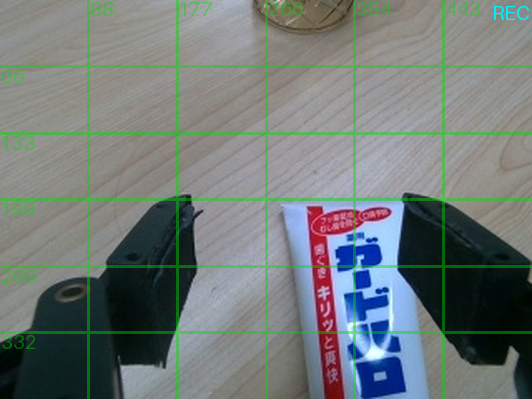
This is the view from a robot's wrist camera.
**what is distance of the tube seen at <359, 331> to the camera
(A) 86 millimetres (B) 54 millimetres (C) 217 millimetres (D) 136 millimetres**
D

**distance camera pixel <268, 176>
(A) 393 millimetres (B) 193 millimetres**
B

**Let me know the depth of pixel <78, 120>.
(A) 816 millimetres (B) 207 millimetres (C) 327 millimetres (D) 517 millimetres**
B

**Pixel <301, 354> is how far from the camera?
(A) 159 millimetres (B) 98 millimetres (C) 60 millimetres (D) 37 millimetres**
A

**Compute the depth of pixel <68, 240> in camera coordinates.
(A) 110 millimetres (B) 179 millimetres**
B

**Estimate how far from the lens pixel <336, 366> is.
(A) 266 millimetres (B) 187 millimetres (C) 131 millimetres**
C

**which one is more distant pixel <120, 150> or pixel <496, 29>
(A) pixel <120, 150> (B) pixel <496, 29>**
B

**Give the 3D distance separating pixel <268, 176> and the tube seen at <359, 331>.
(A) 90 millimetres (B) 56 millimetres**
A

